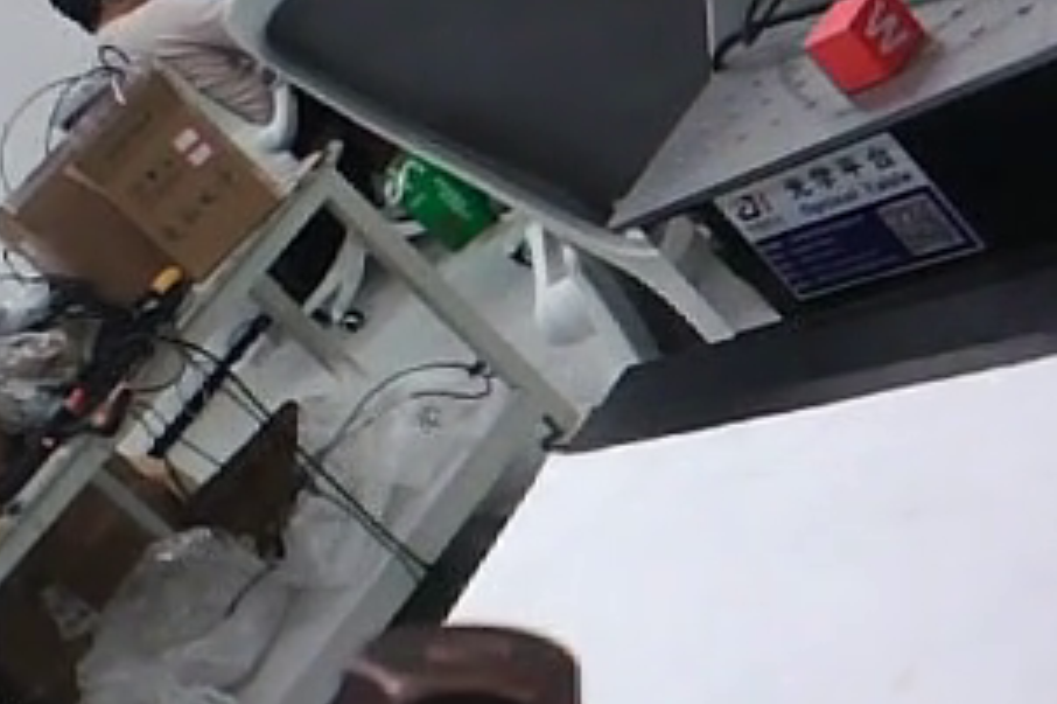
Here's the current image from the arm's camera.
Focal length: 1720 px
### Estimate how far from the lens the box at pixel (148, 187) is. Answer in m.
Maybe 2.207 m.

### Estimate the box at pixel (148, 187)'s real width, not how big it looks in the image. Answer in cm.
I'd put it at 26.3 cm.

